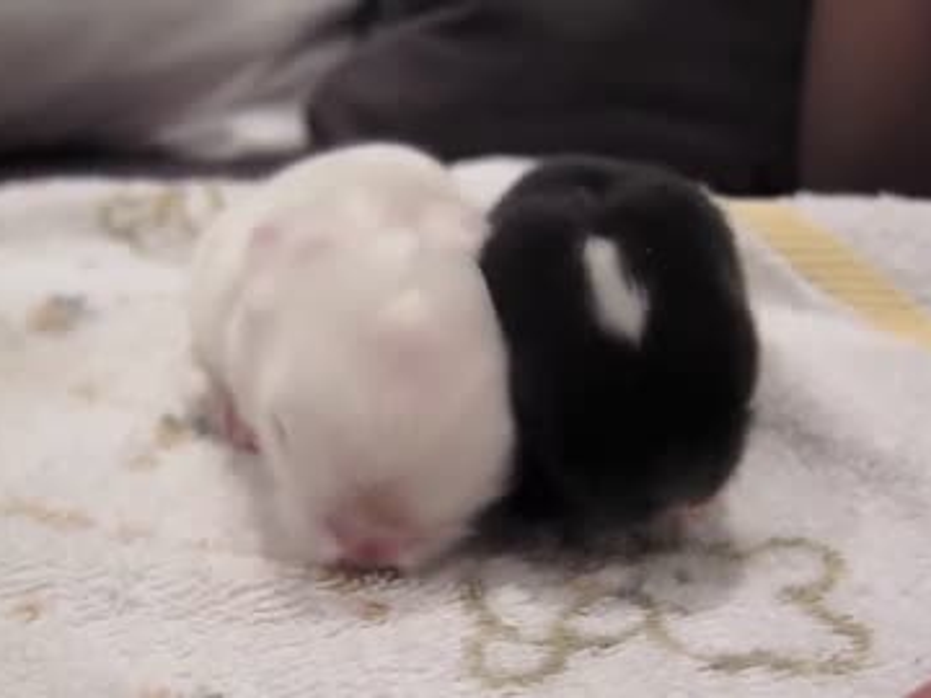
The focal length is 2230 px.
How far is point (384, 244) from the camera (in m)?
0.37
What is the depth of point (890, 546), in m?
0.39
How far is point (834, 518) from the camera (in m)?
0.40
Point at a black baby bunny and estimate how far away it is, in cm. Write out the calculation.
Location: (619, 345)
Edges: (606, 161), (632, 528)
Size in pixels = √((632 - 606)² + (528 - 161)²) = 368 px
Real size ≈ 6.0 cm
Distance = focal length · real size / size in pixels = 2230 · 6.0 / 368 = 36.4 cm
